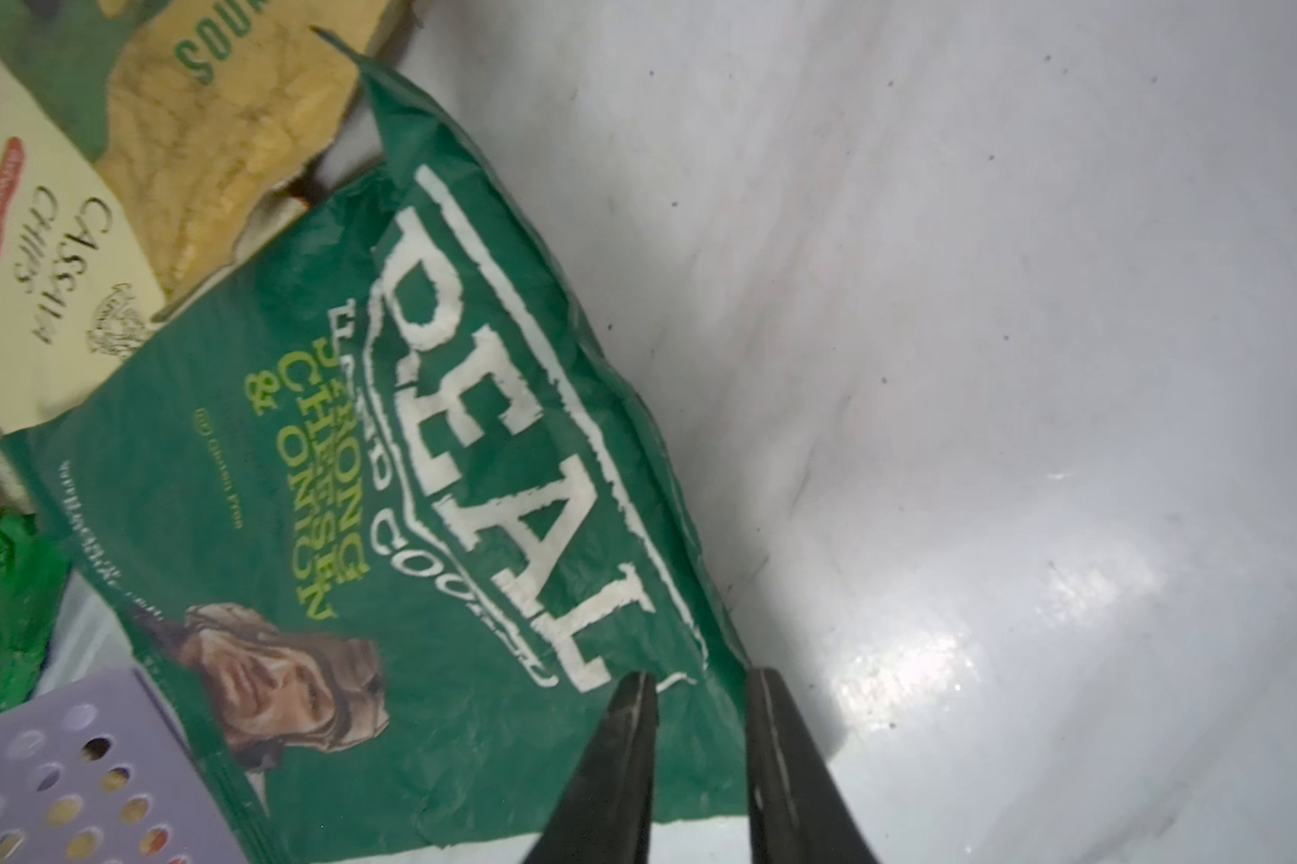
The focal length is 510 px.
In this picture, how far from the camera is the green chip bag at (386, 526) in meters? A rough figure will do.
0.13 m
